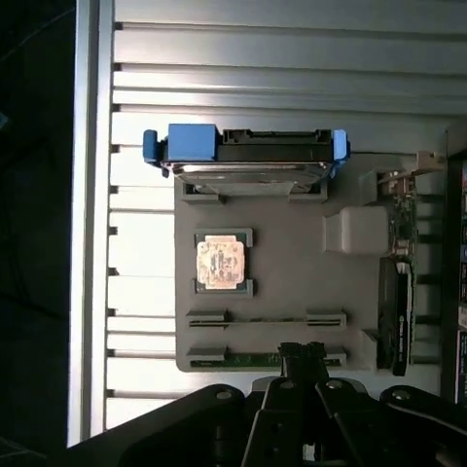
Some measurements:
Teleop here, how wide is the processor chip near (219, 252) so I can set the jaws? Tell me briefly.
Just about 4.3 centimeters.
